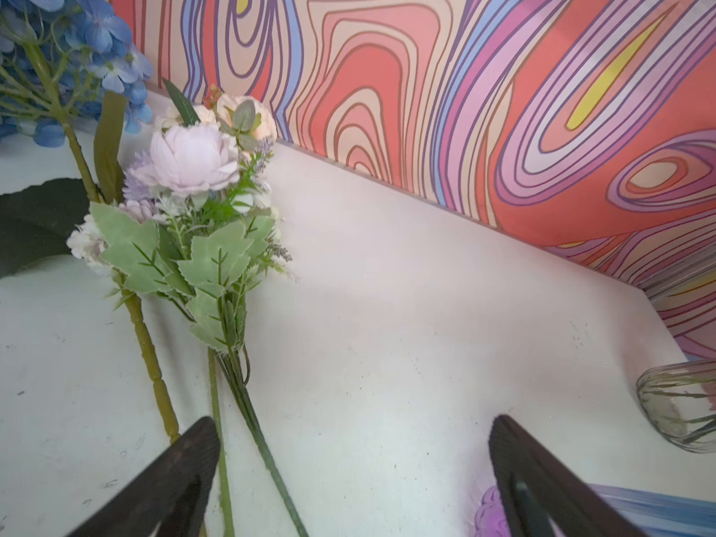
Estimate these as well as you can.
[INFO] distance from camera to the blue hydrangea seen at column 15, row 56: 248mm
[INFO] the point at column 93, row 232 observed depth: 192mm
[INFO] viewer distance to the point at column 100, row 498: 181mm
[INFO] the point at column 390, row 198 camera depth: 477mm
[INFO] further back: the point at column 86, row 418 or the point at column 42, row 70: the point at column 42, row 70
[INFO] closer to camera (the point at column 497, row 24 vs the point at column 510, row 263): the point at column 497, row 24
